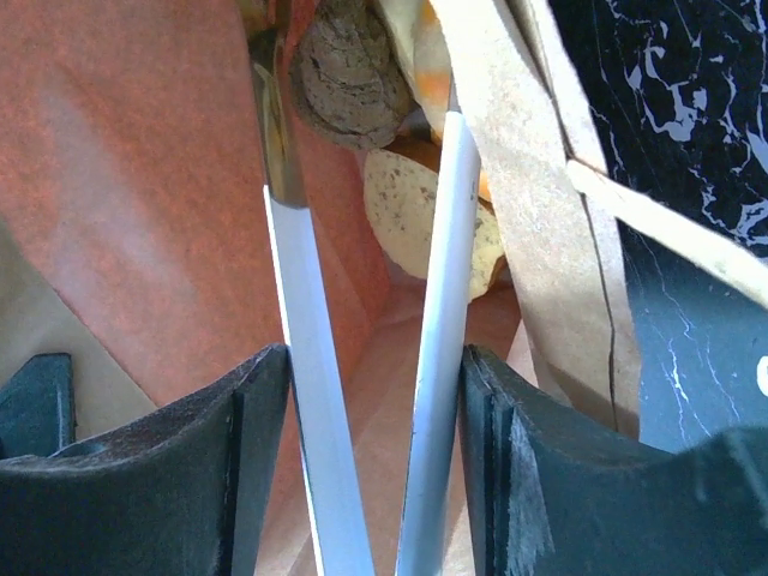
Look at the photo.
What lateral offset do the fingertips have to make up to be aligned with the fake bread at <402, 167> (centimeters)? Right 1.1cm.
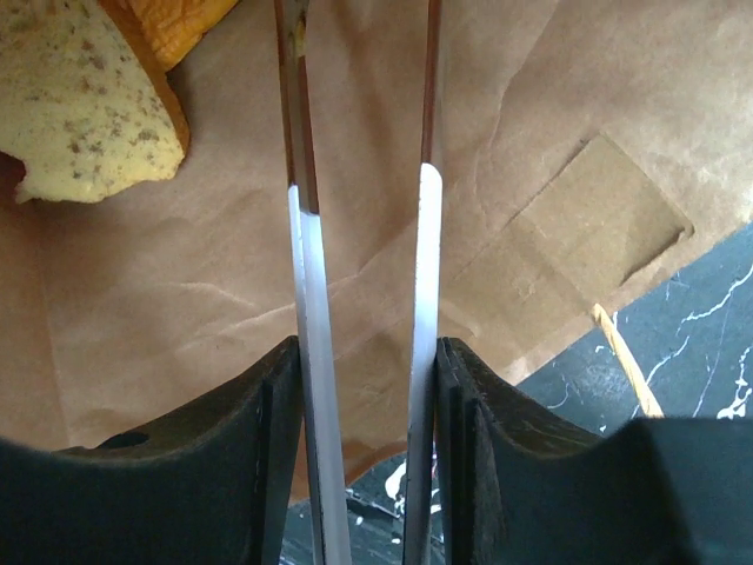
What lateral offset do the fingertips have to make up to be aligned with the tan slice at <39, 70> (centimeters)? Left 13.1cm.
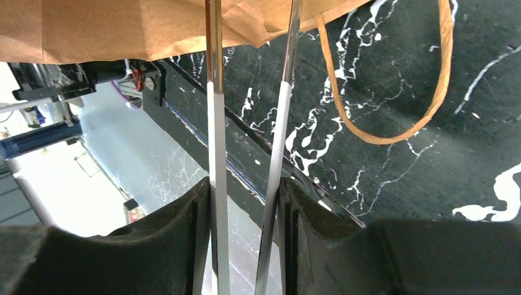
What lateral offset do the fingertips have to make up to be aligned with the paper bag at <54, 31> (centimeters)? Left 12.3cm.
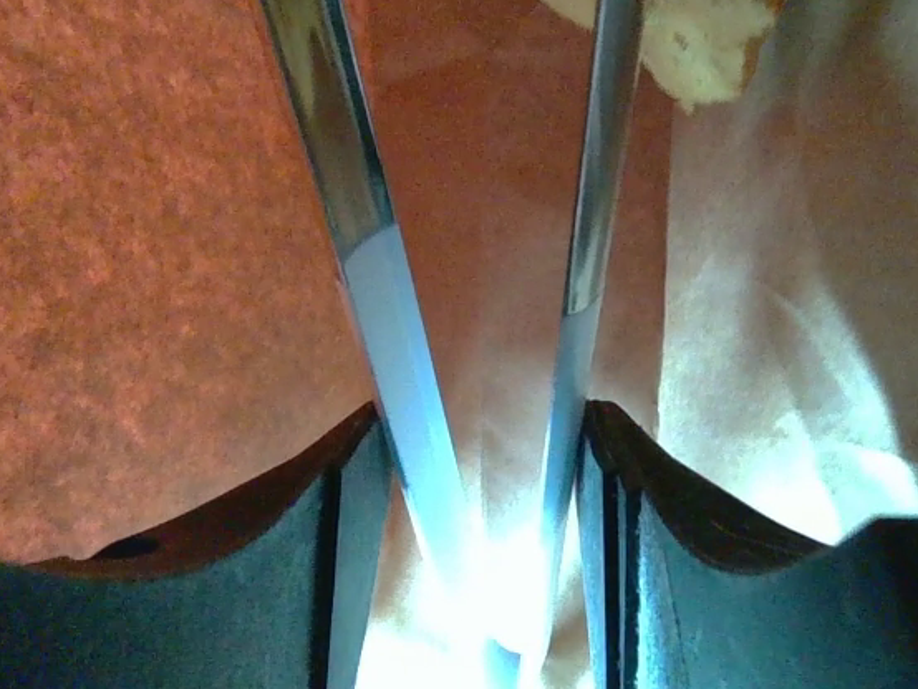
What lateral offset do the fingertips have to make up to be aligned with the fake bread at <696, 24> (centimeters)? Right 4.6cm.
